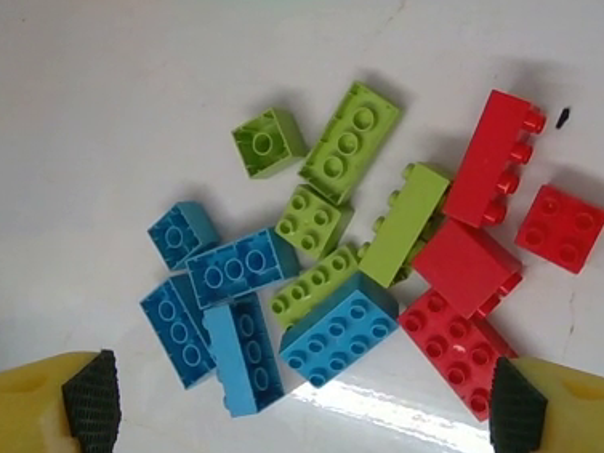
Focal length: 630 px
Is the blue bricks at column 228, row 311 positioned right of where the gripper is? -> no
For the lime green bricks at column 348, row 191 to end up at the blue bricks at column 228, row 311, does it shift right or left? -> left
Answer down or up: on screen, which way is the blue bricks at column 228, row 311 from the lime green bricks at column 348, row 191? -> down
